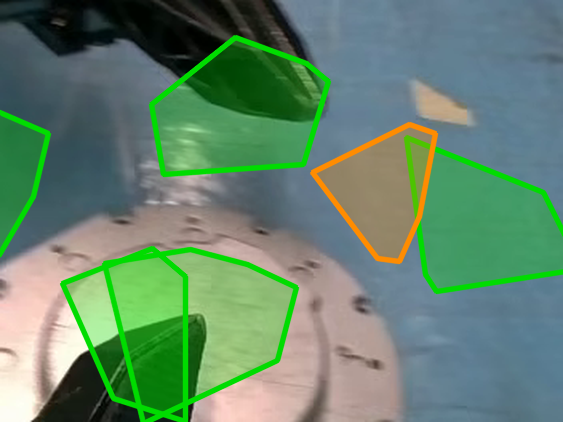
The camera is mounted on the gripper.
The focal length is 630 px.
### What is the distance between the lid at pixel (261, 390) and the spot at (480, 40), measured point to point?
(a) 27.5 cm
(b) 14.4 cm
a

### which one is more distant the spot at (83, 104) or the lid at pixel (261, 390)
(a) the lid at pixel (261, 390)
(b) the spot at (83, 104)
b

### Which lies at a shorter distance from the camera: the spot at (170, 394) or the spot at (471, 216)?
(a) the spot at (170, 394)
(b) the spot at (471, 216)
a

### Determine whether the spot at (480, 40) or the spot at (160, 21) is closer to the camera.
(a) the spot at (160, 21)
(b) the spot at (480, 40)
a

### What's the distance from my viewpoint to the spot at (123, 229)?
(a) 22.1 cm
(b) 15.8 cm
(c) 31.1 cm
b

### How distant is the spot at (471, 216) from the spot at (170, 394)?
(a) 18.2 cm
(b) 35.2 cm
a

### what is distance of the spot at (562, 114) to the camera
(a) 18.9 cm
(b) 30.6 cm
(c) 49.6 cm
b

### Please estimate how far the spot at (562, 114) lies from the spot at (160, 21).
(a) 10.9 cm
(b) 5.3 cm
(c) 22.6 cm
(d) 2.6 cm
c

